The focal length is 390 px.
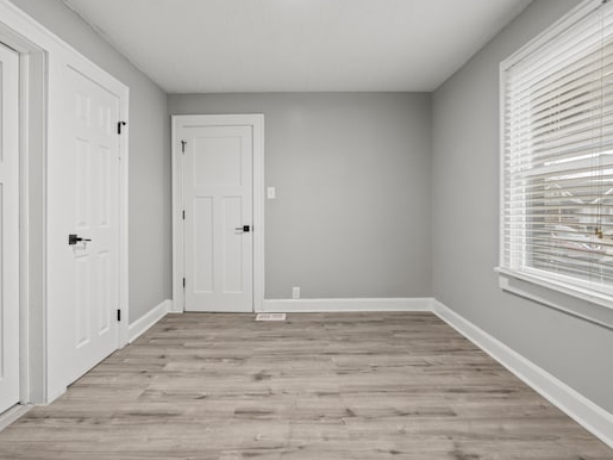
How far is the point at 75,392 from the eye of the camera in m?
2.38

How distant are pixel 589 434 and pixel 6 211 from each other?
317cm

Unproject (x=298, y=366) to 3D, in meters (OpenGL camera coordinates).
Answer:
(-0.06, -0.97, -2.81)

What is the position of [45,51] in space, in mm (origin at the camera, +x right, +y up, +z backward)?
(-1453, 992, -2149)

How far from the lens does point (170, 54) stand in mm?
3125

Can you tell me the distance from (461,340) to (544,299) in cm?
116

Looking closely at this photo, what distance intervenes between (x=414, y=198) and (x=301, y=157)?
1.30 metres

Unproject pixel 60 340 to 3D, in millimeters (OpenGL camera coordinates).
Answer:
(-1467, -655, -2335)

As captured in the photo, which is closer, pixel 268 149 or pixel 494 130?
pixel 494 130

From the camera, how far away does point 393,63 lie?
3.37m

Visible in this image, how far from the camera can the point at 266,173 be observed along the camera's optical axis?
422 cm

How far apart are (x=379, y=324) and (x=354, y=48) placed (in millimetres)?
2481

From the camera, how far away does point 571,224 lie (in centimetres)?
215

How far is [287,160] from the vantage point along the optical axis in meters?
4.22

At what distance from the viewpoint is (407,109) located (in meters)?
4.23

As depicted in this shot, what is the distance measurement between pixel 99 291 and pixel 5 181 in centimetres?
104

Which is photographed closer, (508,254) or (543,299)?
(543,299)

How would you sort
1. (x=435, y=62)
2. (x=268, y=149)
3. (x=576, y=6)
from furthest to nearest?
(x=268, y=149) > (x=435, y=62) > (x=576, y=6)

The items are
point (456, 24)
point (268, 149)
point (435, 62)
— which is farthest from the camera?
point (268, 149)

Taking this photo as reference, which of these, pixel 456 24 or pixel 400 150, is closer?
pixel 456 24

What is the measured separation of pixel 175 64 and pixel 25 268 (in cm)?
207

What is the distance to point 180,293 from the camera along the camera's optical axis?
426cm

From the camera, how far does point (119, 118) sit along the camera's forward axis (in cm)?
307
